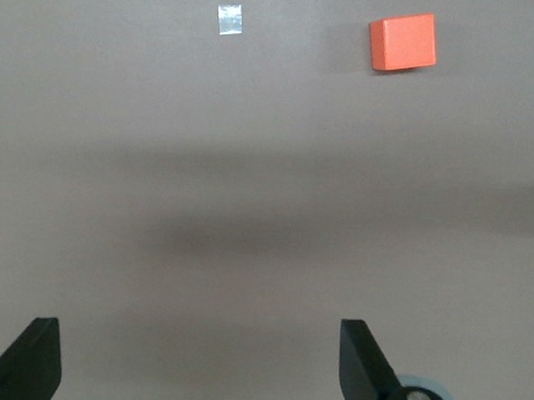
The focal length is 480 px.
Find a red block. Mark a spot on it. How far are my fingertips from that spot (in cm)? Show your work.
Where the fingertips would meet: at (201, 329), depth ≈ 16.4 cm
Red block: at (403, 39), depth ≈ 45.4 cm
Ahead = object depth - fingertip depth = 45.4 - 16.4 = 29.0 cm
Right of the fingertips ≈ 17.5 cm
Down from the fingertips ≈ -16.8 cm
Straight-line distance = √(ahead² + right² + down²) = √(29.0² + 17.5² + (-16.8)²) = 37.8 cm
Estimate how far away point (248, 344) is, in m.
0.571
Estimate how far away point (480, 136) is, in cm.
52.1
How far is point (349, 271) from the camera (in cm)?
55.2
